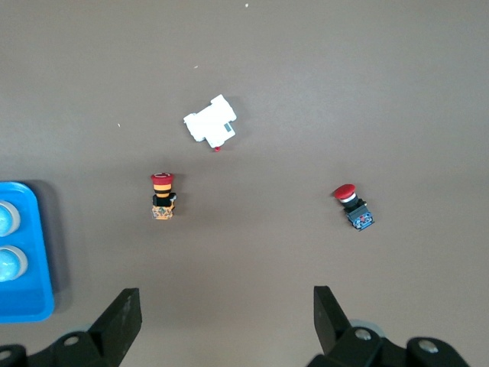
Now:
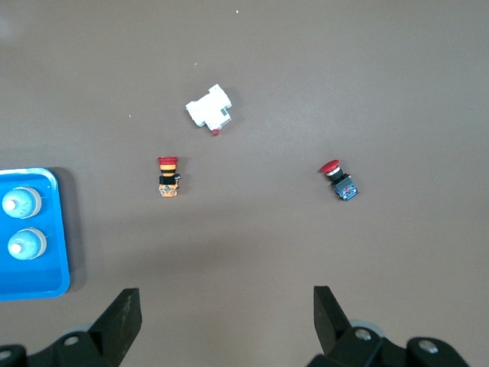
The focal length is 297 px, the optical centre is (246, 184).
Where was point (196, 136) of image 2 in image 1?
[195, 151]
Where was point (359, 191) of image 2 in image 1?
[375, 220]
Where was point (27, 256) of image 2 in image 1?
[6, 277]
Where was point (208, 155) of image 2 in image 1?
[208, 173]
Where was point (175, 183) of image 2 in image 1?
[170, 204]
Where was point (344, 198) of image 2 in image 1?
[358, 227]
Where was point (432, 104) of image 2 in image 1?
[463, 125]
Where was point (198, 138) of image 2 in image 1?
[197, 153]
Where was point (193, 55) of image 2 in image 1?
[193, 56]
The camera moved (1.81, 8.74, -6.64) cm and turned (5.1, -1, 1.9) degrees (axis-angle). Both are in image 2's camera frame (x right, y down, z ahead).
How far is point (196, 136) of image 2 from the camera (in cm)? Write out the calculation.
Same point in image 1: (195, 151)
Lens distortion: small
With the camera's turn undone = (195, 151) rotated by (-5.1, 1, -1.9) degrees = (200, 179)
Parallax in y = 179 − 136 = 43 px
Pixels from centre = 179 − 184 = -5 px
Depth = (focal length × move down − pixels from centre × move ahead) / parallax = (297 × 8.74 − (-5) × (-6.64)) / 43 = (2595.78 − 33.2) / 43 = 2562.58 / 43 = 59.6 cm
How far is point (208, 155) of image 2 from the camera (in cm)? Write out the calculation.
Same point in image 1: (208, 173)
Lens distortion: small
With the camera's turn undone = (208, 173) rotated by (-5.1, 1, -1.9) degrees = (213, 201)
Parallax in y = 201 − 155 = 46 px
Pixels from centre = 201 − 184 = 17 px
Depth = (focal length × move down − pixels from centre × move ahead) / parallax = (297 × 8.74 − 17 × (-6.64)) / 46 = (2595.78 − (-112.88)) / 46 = 2708.66 / 46 = 58.9 cm
